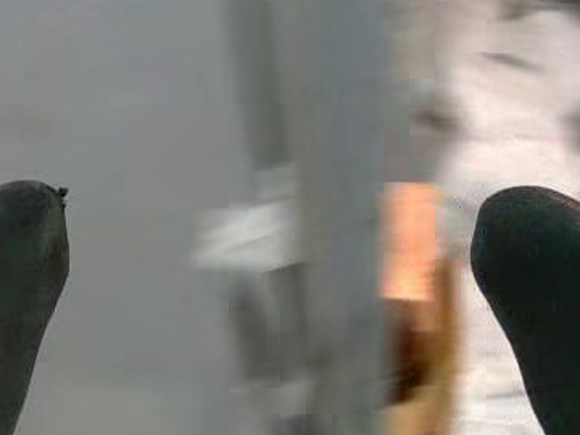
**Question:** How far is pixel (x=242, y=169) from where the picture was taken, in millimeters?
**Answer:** Estimated at 242 mm.

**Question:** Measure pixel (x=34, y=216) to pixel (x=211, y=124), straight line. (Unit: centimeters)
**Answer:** Somewhere around 14.7 cm.

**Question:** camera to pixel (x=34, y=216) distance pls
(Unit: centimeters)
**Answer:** About 8.4 cm.

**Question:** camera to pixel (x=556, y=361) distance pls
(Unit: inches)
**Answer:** Close to 3.4 in.

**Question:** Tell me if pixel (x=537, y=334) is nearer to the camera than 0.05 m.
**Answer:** no

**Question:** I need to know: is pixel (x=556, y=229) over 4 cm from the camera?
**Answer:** yes

